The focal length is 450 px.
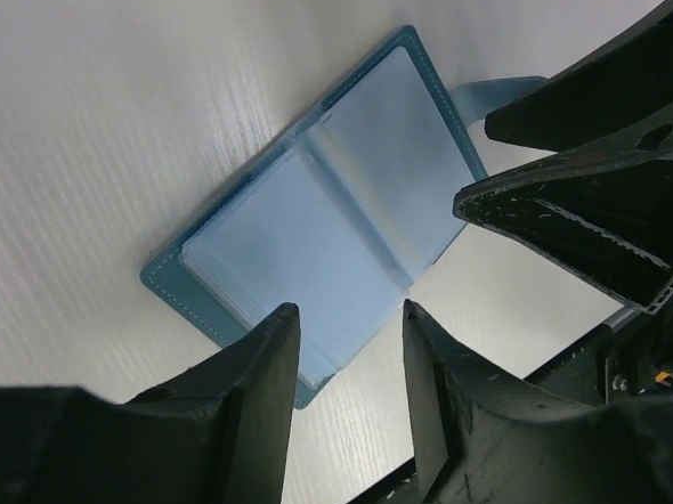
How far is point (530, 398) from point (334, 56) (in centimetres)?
16.3

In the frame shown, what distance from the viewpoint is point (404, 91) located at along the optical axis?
0.201m

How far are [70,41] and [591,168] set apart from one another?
0.557ft

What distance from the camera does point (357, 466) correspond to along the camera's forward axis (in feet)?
0.823

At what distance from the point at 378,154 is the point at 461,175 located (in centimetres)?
5.4

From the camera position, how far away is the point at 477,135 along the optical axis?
0.779ft

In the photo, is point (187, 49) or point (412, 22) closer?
point (187, 49)

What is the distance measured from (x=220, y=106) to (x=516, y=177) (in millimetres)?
113

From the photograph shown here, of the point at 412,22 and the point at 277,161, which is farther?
the point at 412,22

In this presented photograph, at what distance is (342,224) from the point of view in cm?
19.8

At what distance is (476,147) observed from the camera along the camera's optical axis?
0.783ft

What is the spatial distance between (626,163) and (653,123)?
0.012 m

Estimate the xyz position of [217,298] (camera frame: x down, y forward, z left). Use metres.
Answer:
(0.019, 0.181, 0.048)

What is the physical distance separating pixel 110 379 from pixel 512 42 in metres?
0.252

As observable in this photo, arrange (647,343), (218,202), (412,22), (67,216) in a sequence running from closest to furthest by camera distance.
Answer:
(67,216) → (218,202) → (412,22) → (647,343)

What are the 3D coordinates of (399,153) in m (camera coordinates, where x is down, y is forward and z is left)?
(-0.046, 0.206, -0.029)

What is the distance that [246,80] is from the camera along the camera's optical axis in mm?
174

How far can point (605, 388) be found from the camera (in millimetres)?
360

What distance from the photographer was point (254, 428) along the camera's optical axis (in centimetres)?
8.0

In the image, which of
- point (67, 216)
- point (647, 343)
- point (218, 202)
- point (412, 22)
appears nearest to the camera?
point (67, 216)

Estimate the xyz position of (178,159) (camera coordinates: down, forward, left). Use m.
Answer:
(-0.035, 0.168, 0.059)

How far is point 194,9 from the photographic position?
0.159 meters

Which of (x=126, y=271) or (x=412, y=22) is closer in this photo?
(x=126, y=271)
